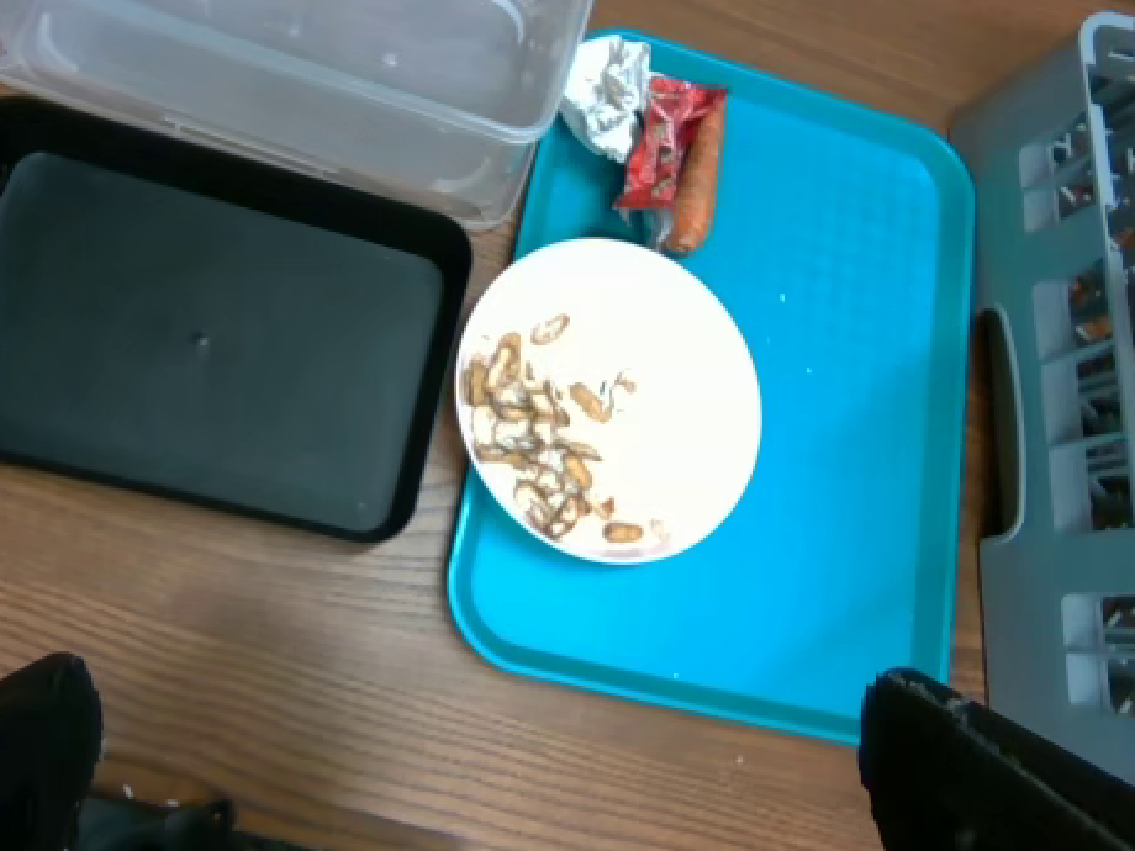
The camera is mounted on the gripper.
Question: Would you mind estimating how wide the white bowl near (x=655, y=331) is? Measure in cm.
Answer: about 18.5 centimeters

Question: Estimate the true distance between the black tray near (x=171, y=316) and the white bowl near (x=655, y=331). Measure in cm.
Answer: about 27.6 centimeters

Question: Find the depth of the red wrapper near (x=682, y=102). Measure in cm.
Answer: about 50.2 centimeters

